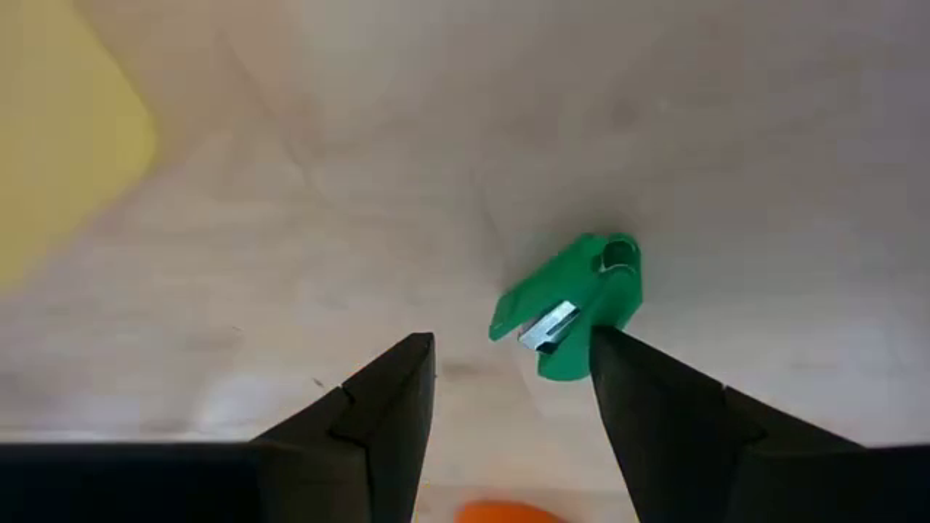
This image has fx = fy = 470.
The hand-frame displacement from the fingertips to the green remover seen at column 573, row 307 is 1.4 cm to the right, 0.8 cm up and 0.3 cm forward.
